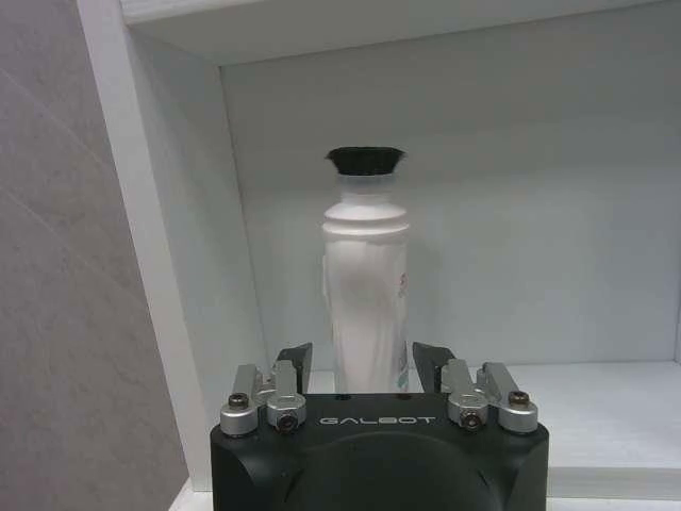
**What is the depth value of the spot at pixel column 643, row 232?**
It's roughly 240 millimeters from the lens.

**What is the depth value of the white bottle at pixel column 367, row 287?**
It's roughly 177 millimeters from the lens.

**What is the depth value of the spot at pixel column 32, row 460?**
It's roughly 379 millimeters from the lens.

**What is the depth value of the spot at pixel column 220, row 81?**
It's roughly 245 millimeters from the lens.

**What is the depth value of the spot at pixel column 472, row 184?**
It's roughly 246 millimeters from the lens.

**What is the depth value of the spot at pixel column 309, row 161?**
It's roughly 255 millimeters from the lens.

